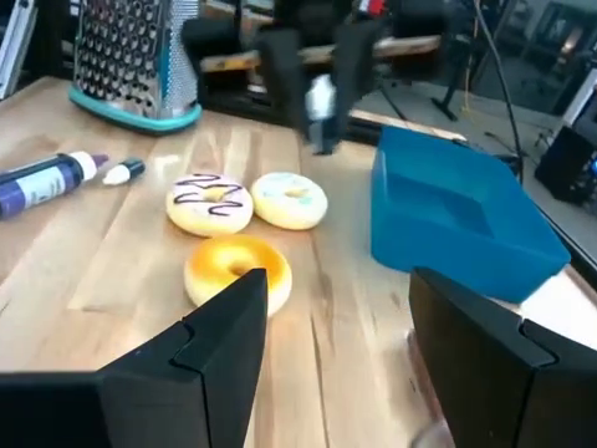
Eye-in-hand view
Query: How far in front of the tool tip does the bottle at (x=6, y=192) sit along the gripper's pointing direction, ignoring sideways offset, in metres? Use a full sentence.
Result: Along the gripper's pointing direction, the bottle at (x=6, y=192) lies ahead of the fingertips by 0.201 metres.
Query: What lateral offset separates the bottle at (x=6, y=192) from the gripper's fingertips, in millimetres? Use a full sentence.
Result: The lateral move that lines the hand up with the bottle at (x=6, y=192) is 245 millimetres to the left.
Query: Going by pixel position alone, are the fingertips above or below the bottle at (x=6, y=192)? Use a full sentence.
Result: In the image, the fingertips are below the bottle at (x=6, y=192).
